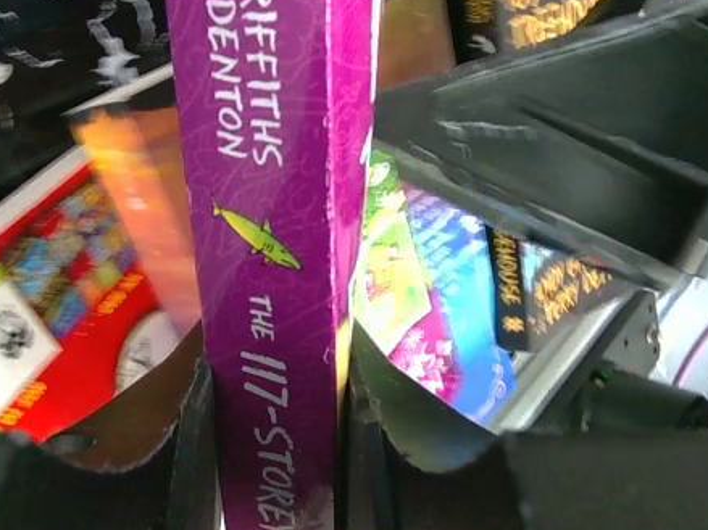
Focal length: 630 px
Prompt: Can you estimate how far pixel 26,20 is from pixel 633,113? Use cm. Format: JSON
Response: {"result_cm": 15.9}

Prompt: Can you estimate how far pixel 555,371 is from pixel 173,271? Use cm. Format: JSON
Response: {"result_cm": 31.4}

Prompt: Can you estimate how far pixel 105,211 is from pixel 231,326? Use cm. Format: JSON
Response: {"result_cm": 9.5}

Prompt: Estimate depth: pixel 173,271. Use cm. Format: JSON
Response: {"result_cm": 17.3}

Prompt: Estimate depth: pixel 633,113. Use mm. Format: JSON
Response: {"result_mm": 138}

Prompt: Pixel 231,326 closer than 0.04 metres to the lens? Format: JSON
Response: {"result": false}

